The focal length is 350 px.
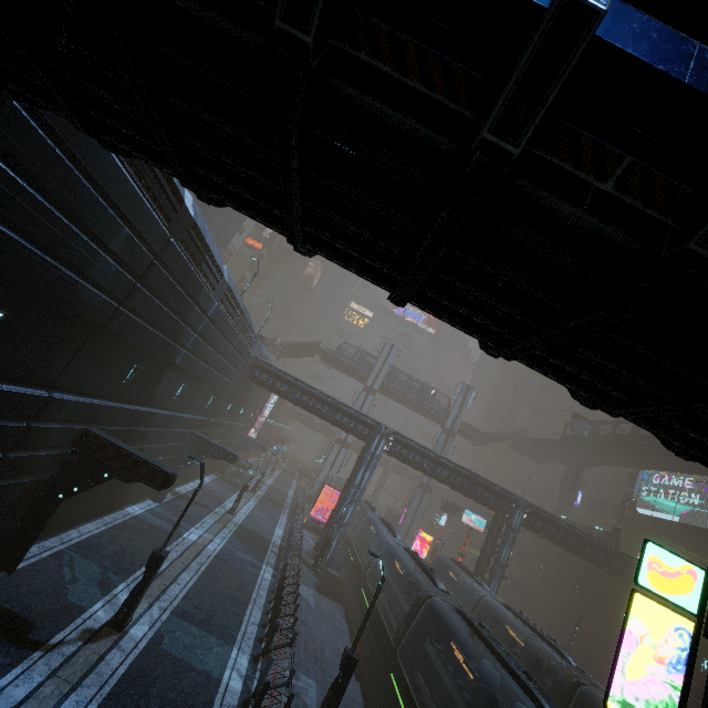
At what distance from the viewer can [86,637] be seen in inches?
425

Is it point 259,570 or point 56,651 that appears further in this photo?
point 259,570

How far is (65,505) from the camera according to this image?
14.5 m

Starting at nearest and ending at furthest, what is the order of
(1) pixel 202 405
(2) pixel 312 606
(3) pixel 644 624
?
1. (3) pixel 644 624
2. (2) pixel 312 606
3. (1) pixel 202 405

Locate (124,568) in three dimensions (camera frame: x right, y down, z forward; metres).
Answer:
(-9.70, 9.04, 14.95)

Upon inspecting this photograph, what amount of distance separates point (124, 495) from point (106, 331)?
1250 cm

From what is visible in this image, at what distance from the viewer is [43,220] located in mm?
7605

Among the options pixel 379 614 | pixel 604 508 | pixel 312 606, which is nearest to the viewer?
pixel 379 614

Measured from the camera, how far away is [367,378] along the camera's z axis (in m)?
55.8

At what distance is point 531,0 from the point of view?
1.80m

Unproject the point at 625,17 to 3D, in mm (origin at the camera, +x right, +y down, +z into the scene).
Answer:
(1426, -1769, 1859)

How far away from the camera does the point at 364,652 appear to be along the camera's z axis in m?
18.2

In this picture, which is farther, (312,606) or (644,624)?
(312,606)

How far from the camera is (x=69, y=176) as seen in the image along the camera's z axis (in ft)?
25.1

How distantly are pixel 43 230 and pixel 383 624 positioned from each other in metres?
20.3

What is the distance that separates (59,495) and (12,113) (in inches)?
461

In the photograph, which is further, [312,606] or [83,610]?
[312,606]

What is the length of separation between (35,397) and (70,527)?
377 inches

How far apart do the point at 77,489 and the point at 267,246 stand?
2404 inches

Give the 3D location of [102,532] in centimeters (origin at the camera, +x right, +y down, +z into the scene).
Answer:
(-1183, 840, 1664)

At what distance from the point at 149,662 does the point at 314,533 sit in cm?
2599

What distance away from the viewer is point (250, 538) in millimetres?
25797

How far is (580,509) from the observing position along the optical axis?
60938mm
